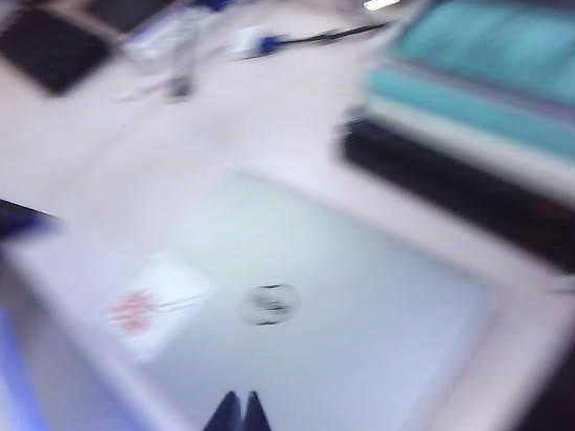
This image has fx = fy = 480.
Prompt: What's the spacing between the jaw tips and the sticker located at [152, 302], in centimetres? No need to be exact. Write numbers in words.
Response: forty-one centimetres

